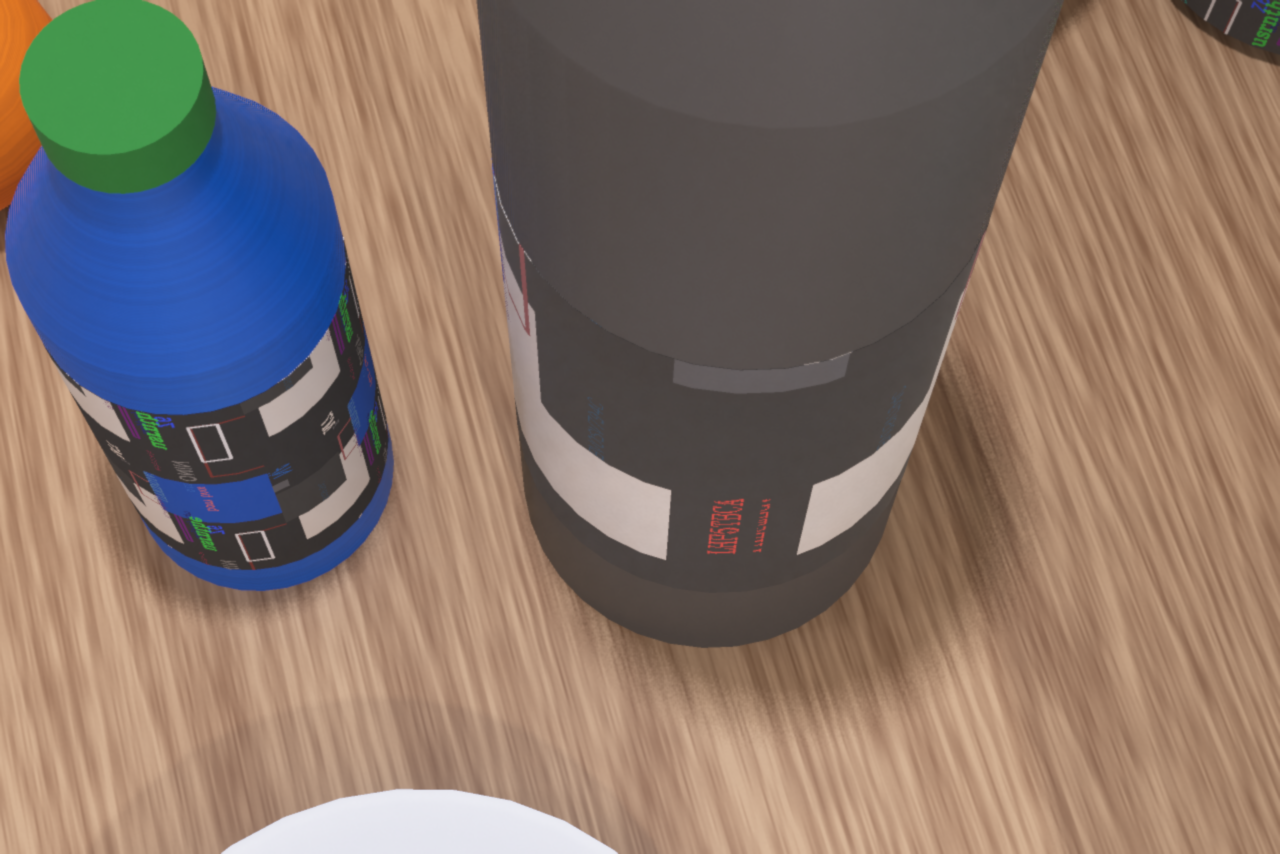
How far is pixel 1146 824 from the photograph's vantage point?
0.488 meters

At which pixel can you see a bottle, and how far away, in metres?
(197, 301), 0.386 metres

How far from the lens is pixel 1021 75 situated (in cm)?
30.8

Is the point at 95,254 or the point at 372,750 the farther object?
the point at 372,750

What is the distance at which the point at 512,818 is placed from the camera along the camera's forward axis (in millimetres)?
470

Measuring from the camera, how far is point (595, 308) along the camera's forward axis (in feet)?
1.173

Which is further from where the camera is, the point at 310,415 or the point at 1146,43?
the point at 1146,43

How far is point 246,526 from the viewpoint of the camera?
467 mm

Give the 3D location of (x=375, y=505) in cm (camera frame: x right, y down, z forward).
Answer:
(-6.1, 1.8, 50.5)

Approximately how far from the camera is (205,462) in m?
0.432

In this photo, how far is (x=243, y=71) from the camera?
1.839 ft

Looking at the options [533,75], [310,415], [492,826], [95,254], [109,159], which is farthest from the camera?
[492,826]

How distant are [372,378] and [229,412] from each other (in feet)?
0.201

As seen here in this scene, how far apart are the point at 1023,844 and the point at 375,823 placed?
0.470 ft

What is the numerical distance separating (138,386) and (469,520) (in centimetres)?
12.9

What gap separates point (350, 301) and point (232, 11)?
16.7 centimetres

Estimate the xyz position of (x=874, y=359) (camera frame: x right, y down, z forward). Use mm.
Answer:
(40, -11, 369)

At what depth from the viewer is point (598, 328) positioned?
14.31 inches
